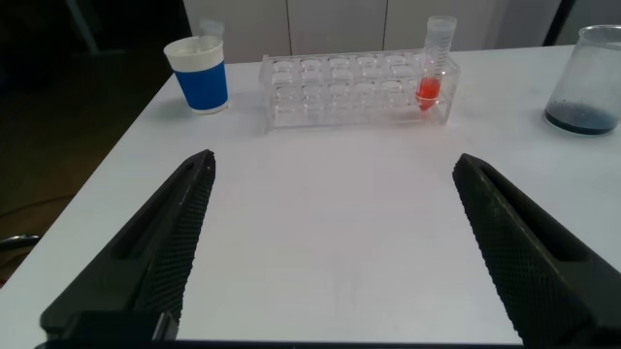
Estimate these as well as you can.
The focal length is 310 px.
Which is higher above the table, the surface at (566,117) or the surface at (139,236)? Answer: The surface at (139,236)
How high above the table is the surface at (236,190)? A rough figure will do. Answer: 0 centimeters
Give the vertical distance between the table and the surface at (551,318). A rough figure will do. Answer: 15 centimeters
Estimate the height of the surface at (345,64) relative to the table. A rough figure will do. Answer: 7 centimeters
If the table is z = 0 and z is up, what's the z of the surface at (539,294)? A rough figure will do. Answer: 15 centimeters
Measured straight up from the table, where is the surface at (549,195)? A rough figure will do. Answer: 0 centimeters
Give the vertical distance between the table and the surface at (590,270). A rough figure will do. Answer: 16 centimeters
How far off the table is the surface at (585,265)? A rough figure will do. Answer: 16 centimeters
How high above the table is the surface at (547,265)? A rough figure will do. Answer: 16 centimeters
